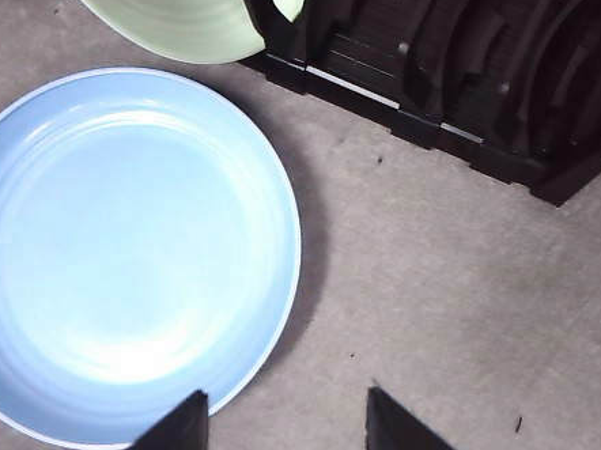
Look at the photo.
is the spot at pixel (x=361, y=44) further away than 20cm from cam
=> yes
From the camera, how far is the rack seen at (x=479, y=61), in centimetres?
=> around 33.2cm
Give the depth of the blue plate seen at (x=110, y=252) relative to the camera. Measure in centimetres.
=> around 33.9cm
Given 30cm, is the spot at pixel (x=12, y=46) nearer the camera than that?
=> no
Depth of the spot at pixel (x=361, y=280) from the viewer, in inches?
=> around 12.9in
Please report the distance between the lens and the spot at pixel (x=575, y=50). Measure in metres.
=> around 0.325m
